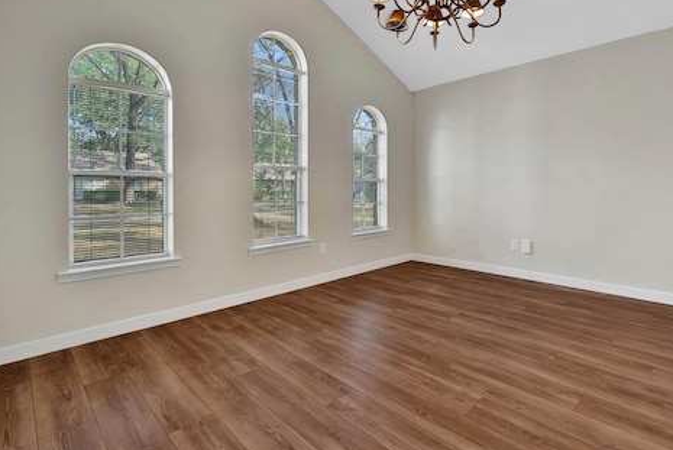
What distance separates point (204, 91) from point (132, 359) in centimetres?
221

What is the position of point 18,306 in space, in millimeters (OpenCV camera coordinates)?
(-2080, 518, 2819)

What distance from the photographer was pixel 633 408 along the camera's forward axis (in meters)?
1.74

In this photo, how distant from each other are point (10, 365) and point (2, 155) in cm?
136

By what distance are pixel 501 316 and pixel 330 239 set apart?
210 cm

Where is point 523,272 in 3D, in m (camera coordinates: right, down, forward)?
(2.27, 0.57, 4.20)

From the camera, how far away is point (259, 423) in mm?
1915

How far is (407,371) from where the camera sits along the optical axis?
7.49 ft

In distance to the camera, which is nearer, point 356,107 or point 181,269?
point 181,269

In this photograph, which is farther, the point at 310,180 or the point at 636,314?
the point at 310,180

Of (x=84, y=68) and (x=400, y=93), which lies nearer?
(x=84, y=68)

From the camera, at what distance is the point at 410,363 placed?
7.78 feet

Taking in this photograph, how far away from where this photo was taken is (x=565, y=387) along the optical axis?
1.97 meters

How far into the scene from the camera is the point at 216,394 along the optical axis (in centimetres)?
220

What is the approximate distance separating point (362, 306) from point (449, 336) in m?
0.98

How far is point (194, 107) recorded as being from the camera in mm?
3375

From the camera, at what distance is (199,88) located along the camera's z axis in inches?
133

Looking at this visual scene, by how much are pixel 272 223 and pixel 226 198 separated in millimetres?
599

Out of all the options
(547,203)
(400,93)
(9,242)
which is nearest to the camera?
(9,242)

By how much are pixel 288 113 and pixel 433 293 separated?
250 cm

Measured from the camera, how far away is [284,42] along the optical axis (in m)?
3.97

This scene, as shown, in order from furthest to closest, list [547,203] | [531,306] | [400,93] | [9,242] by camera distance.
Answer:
[400,93]
[547,203]
[531,306]
[9,242]

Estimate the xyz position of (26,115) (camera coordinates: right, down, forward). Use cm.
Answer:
(-205, -76, 274)
